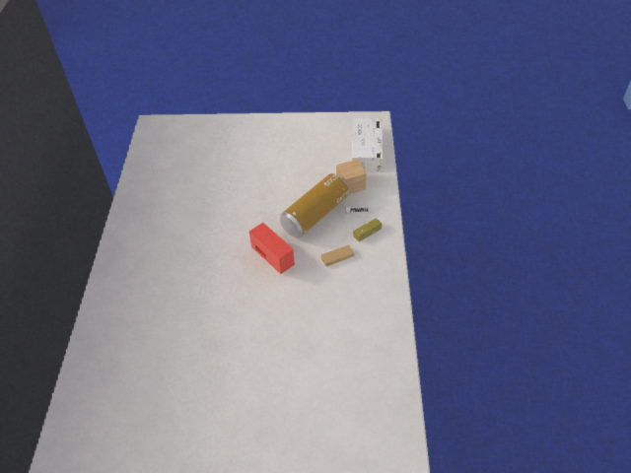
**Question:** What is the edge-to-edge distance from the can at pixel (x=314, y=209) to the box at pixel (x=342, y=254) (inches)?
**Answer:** 1.9

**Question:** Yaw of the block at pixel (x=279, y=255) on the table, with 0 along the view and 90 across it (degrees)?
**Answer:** 40

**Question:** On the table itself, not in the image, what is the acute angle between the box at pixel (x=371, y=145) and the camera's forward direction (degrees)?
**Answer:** 5

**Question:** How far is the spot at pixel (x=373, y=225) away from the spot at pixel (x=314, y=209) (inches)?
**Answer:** 4.2

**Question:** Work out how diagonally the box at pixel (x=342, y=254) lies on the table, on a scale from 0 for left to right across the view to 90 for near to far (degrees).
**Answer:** 24

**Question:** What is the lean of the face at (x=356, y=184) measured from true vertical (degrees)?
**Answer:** 0

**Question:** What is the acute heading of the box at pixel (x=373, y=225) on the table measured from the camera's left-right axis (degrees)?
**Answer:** 35

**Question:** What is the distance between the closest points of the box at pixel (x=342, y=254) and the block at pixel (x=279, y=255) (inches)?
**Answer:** 1.8

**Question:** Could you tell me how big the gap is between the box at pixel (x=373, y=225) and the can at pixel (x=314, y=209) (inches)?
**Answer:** 2.3

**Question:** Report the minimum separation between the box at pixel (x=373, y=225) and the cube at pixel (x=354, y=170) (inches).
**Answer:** 3.3

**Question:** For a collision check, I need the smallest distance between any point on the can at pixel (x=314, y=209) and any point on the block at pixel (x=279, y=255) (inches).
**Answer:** 1.2

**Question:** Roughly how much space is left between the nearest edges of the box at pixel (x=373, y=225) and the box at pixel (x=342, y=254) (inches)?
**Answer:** 0.8

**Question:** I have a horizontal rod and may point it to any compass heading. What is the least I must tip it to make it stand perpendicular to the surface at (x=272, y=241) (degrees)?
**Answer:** 90

